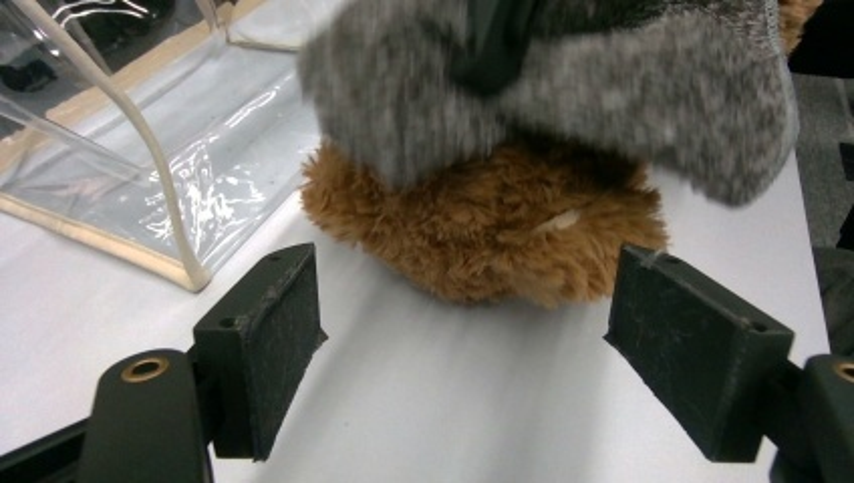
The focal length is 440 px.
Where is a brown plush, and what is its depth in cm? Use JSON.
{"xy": [482, 232], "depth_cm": 16.4}
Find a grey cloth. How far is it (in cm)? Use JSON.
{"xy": [564, 91], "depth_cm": 12.2}
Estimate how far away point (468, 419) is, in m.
0.181
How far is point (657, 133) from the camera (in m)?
0.120
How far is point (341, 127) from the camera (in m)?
0.119
